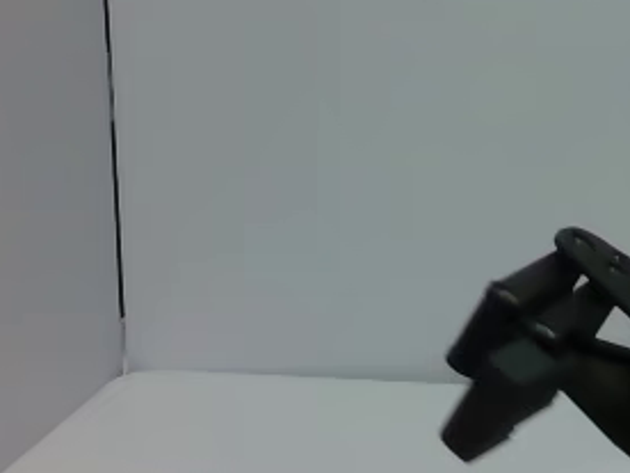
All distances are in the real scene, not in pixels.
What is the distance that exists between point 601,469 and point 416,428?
0.12m

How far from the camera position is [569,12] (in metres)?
0.84

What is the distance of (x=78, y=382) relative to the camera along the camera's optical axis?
89.7cm

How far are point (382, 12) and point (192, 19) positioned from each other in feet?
0.41

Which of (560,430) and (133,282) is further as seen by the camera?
(133,282)

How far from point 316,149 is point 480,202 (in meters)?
0.11

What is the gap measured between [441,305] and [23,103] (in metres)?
0.29

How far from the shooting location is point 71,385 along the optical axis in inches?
35.04

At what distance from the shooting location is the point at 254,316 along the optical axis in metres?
0.94

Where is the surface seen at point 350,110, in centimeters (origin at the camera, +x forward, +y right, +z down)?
(89.2, 2.3, -8.1)

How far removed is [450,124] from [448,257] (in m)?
0.09

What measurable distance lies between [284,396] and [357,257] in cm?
10.1

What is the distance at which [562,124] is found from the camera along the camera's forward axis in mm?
860

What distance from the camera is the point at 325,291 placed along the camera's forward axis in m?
0.93

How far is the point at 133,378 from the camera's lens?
952 mm

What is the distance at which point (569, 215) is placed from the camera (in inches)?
34.38

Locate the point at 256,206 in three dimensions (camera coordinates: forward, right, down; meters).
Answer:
(0.925, -0.039, -0.020)

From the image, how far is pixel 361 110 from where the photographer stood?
89.1 centimetres

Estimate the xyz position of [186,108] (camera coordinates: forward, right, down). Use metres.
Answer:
(0.920, -0.085, -0.085)
